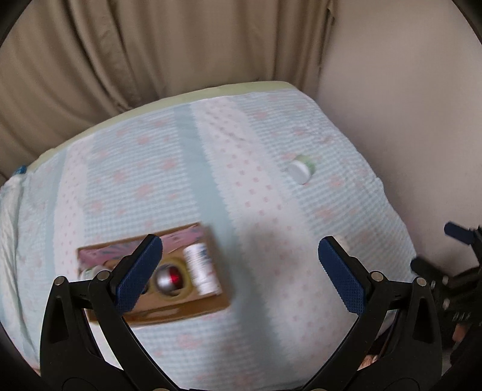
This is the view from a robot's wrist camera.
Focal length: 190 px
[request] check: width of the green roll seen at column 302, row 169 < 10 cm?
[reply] Yes
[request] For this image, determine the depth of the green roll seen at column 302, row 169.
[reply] 45.4 cm
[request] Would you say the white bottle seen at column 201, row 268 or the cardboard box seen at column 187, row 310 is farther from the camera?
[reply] The white bottle
